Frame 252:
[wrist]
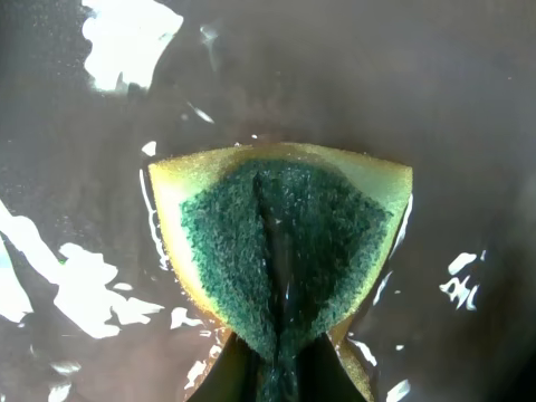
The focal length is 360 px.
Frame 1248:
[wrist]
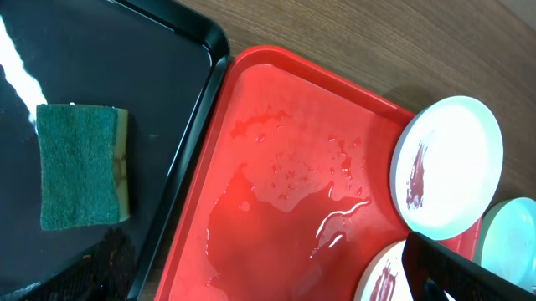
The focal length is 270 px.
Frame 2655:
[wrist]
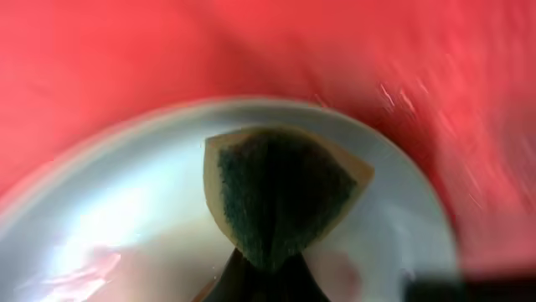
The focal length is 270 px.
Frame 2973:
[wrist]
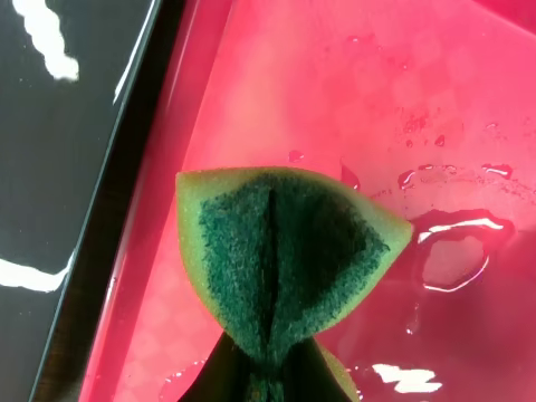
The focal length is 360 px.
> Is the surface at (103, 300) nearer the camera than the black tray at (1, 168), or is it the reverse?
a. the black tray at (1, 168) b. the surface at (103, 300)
a.
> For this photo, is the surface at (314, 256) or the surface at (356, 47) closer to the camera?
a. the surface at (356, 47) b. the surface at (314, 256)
b.
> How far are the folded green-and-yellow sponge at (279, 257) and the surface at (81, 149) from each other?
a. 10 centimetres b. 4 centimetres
a.
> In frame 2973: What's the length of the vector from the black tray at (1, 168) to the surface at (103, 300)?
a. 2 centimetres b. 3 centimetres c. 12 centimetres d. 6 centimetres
d.
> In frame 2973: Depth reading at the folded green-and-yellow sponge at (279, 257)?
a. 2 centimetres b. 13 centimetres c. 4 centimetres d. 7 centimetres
d.
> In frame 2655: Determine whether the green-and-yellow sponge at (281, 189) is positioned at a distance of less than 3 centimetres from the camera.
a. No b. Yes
a.
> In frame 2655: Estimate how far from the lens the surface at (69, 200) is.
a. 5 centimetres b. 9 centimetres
b.
